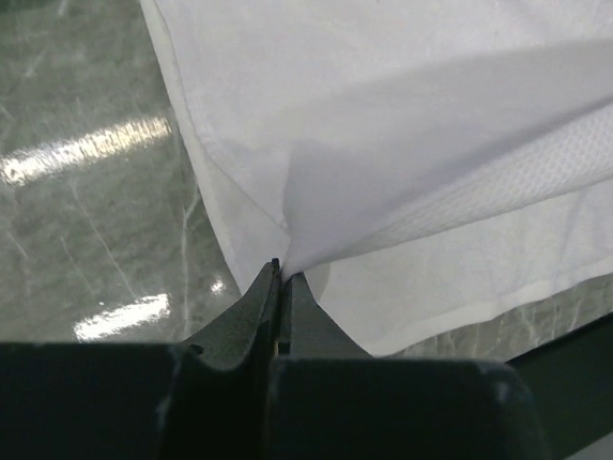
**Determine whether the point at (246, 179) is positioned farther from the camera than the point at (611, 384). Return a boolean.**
false

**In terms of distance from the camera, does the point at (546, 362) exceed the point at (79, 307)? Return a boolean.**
true

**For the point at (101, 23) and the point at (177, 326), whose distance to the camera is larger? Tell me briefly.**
The point at (177, 326) sits farther back.

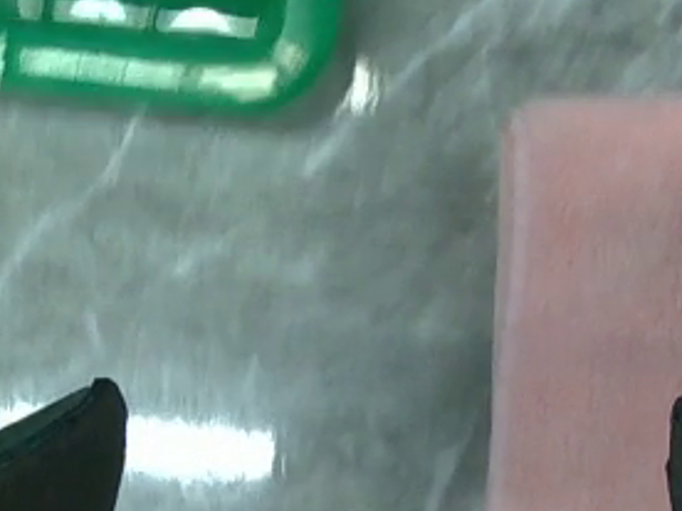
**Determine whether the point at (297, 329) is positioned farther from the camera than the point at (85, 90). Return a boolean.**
true

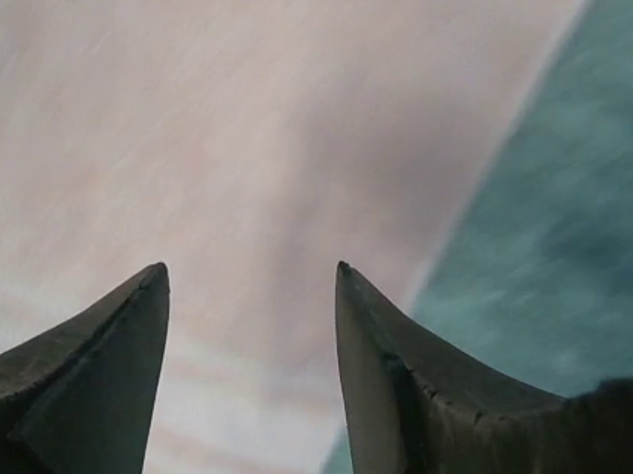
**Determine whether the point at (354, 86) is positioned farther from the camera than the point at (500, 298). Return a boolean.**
false

